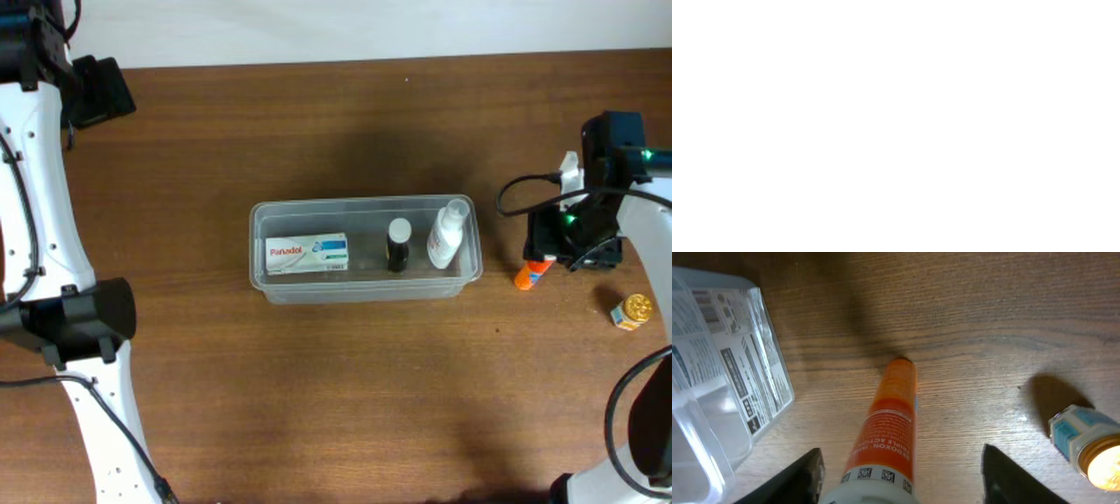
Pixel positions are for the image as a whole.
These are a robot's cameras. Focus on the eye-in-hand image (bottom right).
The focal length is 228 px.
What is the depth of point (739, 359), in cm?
14.0
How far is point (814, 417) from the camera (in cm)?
21.5
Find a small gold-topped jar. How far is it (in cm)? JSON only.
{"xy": [1085, 444], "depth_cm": 15.4}
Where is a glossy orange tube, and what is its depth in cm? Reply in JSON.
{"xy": [885, 427], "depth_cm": 9.3}
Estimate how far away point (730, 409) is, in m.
0.128
